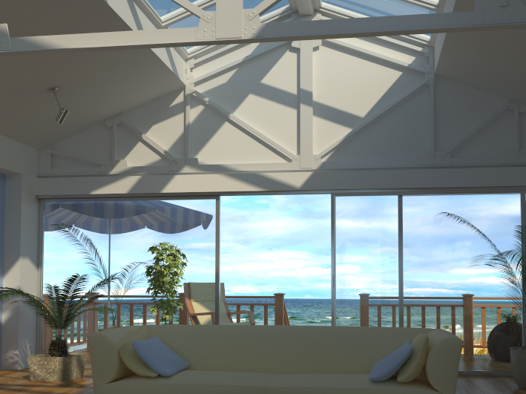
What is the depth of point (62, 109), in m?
6.426
